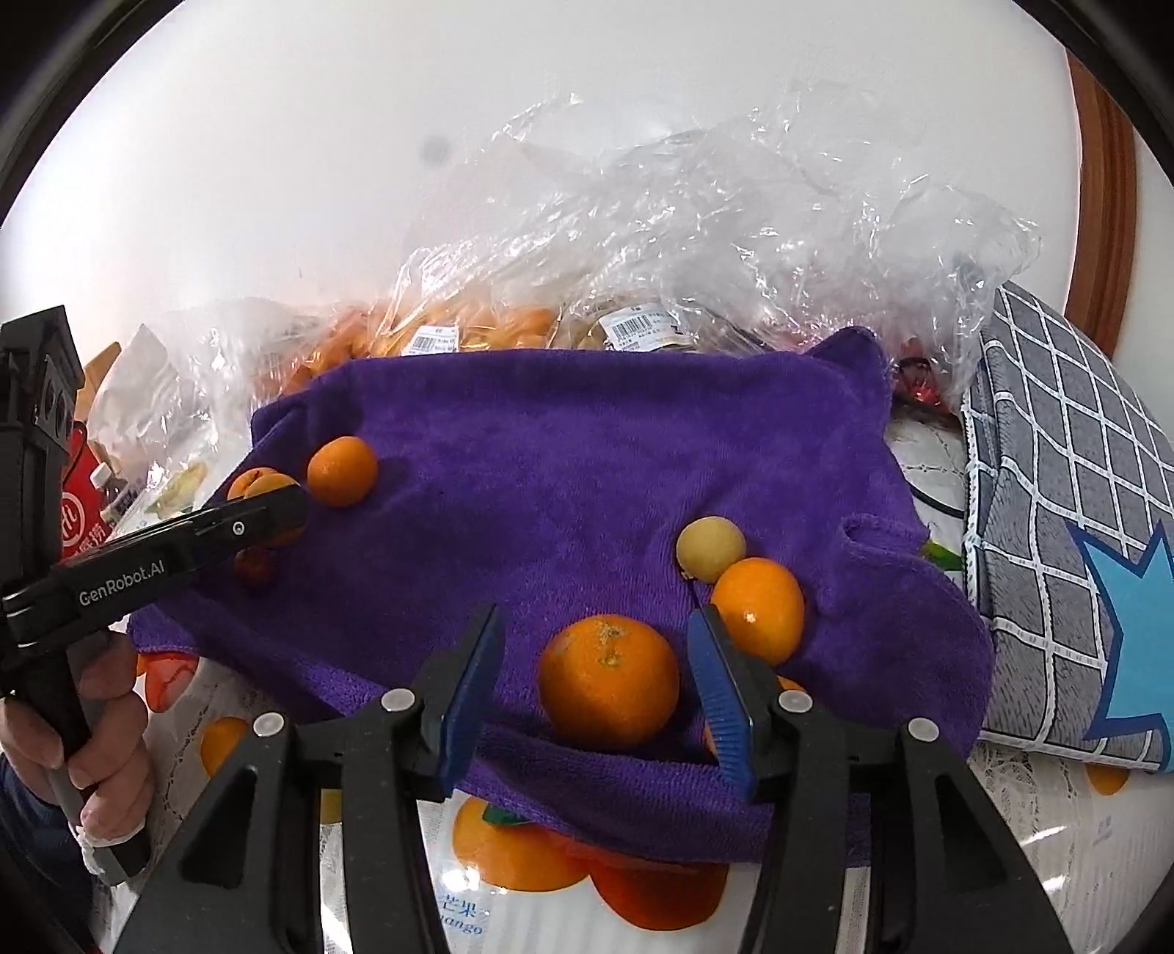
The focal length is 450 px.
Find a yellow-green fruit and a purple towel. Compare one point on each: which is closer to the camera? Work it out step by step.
Yellow-green fruit: at (711, 544), depth ~ 15.7 cm
Purple towel: at (540, 481), depth ~ 21.9 cm
Comparison: 15.7 < 21.9
Closer to the camera: yellow-green fruit
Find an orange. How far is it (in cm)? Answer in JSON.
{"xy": [609, 677], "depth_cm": 11.4}
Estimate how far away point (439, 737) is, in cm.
6.7
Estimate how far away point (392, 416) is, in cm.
28.0
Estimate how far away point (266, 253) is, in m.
0.380
